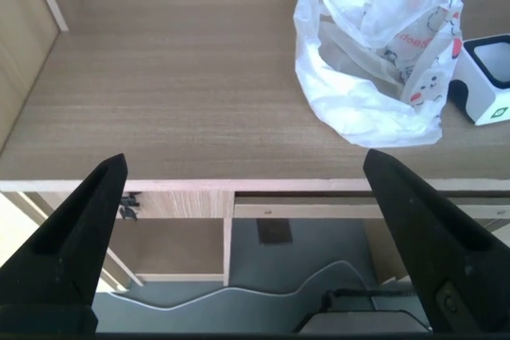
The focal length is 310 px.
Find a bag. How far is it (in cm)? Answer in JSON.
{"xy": [378, 51], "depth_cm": 52.2}
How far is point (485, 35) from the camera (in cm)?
56.7
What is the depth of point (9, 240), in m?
0.605
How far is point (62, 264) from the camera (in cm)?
8.0
